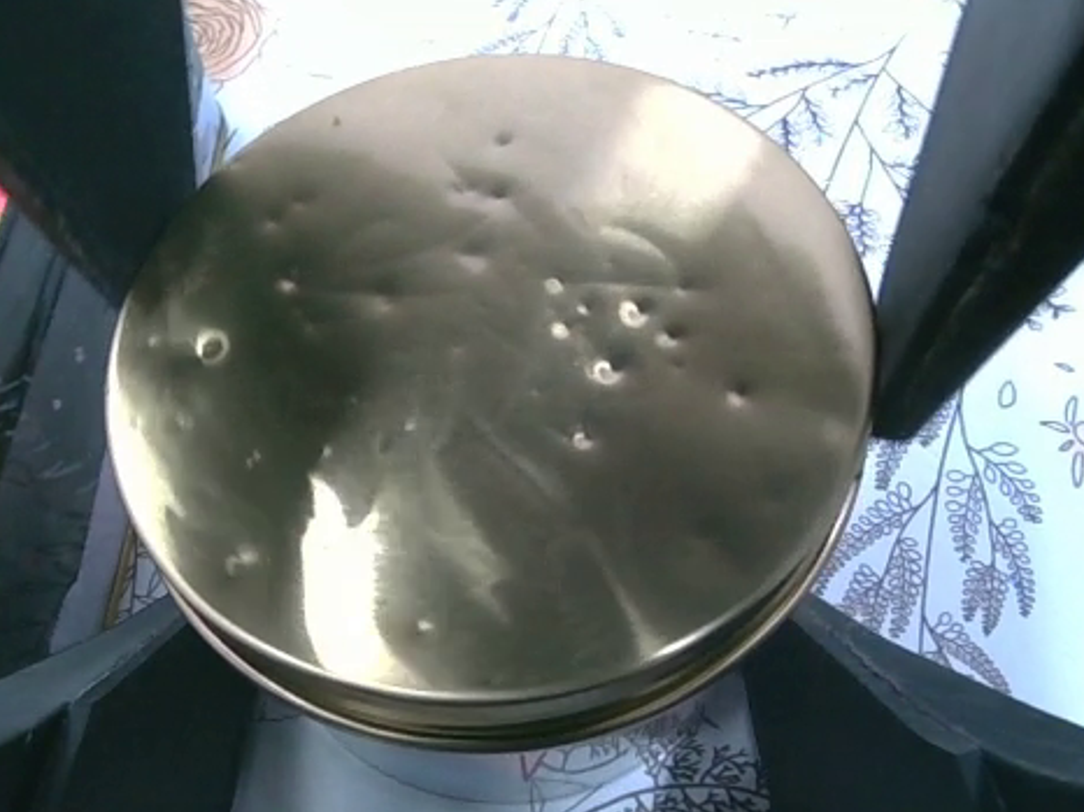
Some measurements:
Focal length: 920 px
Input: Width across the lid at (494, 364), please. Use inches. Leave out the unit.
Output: 3.1
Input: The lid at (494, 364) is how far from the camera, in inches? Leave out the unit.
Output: 3.7
